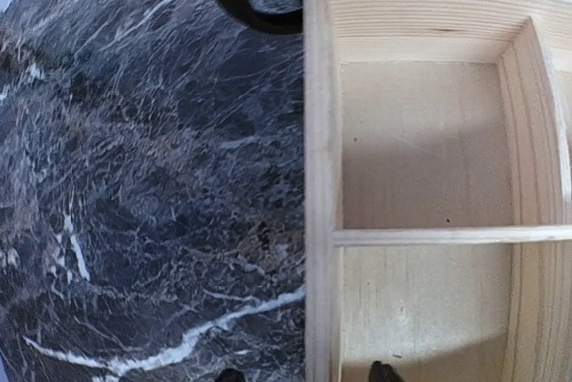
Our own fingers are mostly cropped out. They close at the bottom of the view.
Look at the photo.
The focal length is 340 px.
Say whether I should move up or down, in my camera's view, to point at the light wooden compartment tray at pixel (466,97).
Nudge it up.

The light wooden compartment tray: how far in front of the fingers, along the direction the hand points?
Approx. 7.5 cm.

how far left or right do the fingers have to go to be in line with the light wooden compartment tray
Looks like 6.9 cm to the right.

